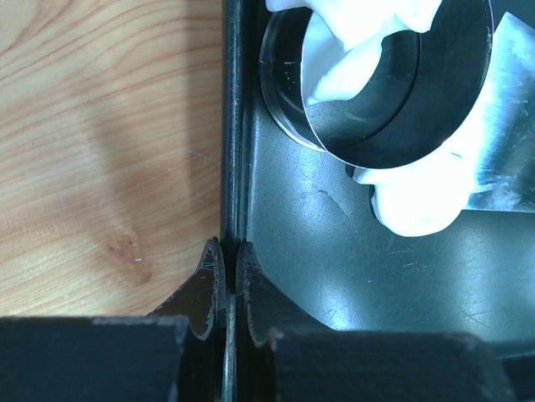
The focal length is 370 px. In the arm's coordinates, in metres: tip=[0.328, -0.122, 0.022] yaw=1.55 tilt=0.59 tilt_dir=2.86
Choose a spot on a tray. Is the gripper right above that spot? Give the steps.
Tray: pixel (486, 279)
Where the gripper would land: (227, 236)
Error right in the picture ≈ 0.146 m
Error up in the picture ≈ -0.035 m
Picture right, in the arm's axes = (cos(yaw), sin(yaw)) = (cos(1.55), sin(1.55)) = (0.021, 1.000)
Picture up, in the arm's axes = (-sin(yaw), cos(yaw)) = (-1.000, 0.021)
Move = error right * picture right + error up * picture up = 0.146 * (0.021, 1.000) + (-0.035) * (-1.000, 0.021) = (0.038, 0.145) m
New position = tip + move = (0.328, -0.122) + (0.038, 0.145) = (0.366, 0.023) m
Distance to move = sqrt(0.038^2 + 0.145^2) = 0.150 m
Lined up (within 0.02 m)? 0.150 >= 0.02, so no
